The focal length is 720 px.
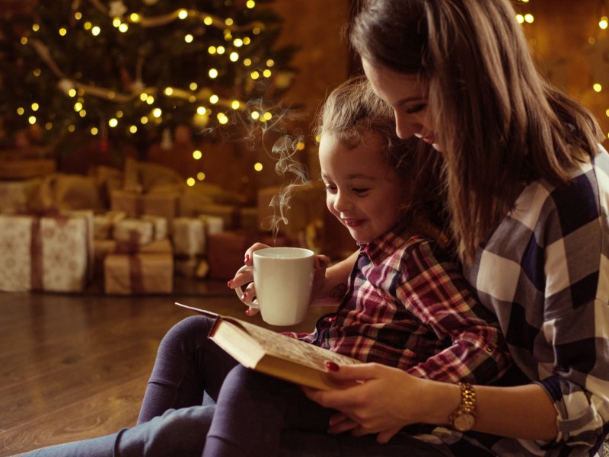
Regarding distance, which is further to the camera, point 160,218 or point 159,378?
point 160,218

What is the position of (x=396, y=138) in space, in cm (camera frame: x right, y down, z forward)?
(14, -13, 107)

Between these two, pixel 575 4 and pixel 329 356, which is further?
pixel 575 4

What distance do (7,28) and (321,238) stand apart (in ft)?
5.27

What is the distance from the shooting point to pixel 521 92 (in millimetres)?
850

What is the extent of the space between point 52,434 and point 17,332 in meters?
0.74

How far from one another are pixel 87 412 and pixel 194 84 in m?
1.59

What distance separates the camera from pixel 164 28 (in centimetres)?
285

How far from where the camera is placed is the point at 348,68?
335 cm

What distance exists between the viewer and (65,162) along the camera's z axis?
3.68 metres

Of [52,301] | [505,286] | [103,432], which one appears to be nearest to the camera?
[505,286]

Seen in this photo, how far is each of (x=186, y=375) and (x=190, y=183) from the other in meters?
2.50

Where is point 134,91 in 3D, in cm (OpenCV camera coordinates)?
(-66, -53, 282)

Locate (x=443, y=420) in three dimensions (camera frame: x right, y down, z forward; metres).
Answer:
(0.16, 0.22, 0.82)

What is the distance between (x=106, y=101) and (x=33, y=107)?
324mm

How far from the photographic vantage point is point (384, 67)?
2.86 feet

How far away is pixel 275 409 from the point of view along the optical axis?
2.82 feet

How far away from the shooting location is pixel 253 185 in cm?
363

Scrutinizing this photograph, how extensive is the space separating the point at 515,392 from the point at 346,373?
196mm

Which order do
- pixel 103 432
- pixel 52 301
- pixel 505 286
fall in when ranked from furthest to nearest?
pixel 52 301
pixel 103 432
pixel 505 286

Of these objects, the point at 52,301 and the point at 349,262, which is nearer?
the point at 349,262

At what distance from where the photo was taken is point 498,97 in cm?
83

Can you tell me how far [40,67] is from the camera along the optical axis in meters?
2.91
